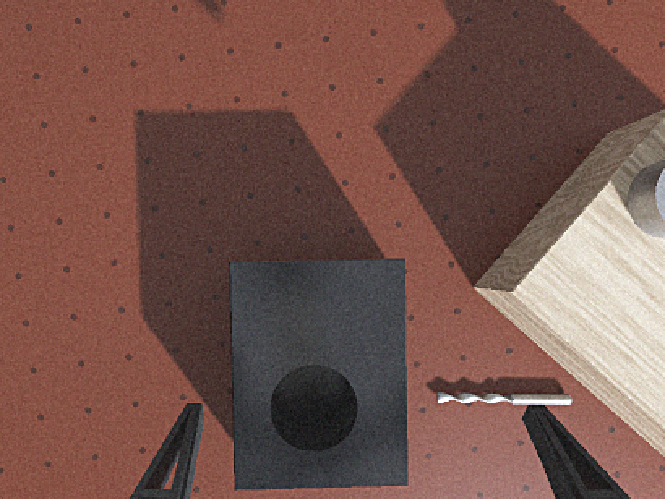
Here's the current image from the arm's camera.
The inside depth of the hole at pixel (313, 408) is 2.4 centimetres.
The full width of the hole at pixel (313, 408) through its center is 2.9 centimetres.
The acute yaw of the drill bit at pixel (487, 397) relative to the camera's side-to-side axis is 1 degree.
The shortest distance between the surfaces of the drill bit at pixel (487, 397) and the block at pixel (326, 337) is 1.9 centimetres.
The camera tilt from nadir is 6 degrees.
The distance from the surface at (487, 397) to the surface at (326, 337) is 7.7 centimetres.
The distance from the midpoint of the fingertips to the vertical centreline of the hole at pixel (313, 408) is 1.5 centimetres.
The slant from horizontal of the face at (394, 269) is 0 degrees.
